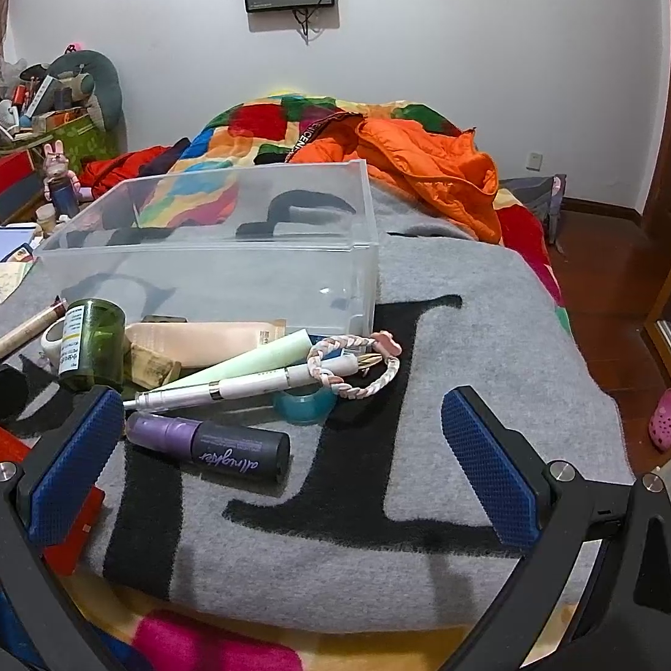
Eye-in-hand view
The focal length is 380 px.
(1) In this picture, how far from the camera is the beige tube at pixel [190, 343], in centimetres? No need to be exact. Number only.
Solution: 23
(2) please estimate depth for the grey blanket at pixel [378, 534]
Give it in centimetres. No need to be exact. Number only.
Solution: 14
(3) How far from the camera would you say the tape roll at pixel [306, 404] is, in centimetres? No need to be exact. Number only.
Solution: 20
